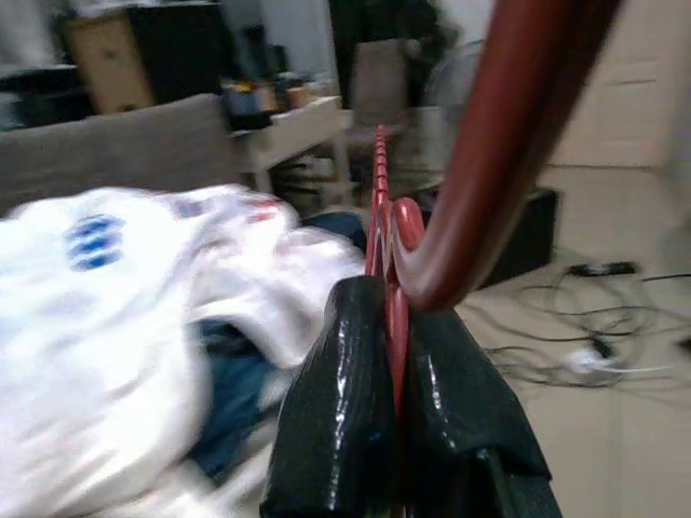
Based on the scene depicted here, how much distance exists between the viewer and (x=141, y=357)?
0.268m

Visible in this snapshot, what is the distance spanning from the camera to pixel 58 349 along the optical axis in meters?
0.263

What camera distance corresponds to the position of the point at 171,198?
416 millimetres

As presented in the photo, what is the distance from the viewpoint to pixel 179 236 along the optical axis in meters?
0.369

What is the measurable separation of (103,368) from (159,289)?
7.8 cm

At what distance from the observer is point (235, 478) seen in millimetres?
268

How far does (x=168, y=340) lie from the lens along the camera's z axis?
0.916ft

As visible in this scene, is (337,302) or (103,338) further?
(103,338)

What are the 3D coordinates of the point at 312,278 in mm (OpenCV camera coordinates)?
(-28, 16, 345)

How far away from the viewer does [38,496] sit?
20.4 cm

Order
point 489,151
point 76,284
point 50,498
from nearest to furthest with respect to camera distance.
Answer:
point 489,151, point 50,498, point 76,284

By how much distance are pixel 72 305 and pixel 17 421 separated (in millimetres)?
91

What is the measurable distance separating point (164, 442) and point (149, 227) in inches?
8.16

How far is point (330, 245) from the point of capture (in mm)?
379

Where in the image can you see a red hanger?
(486, 139)

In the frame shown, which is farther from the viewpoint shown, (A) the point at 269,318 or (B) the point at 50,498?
(A) the point at 269,318

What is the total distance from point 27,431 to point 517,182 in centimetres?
26.9

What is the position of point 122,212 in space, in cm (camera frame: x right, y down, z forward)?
(-19.9, -4.1, 38.7)
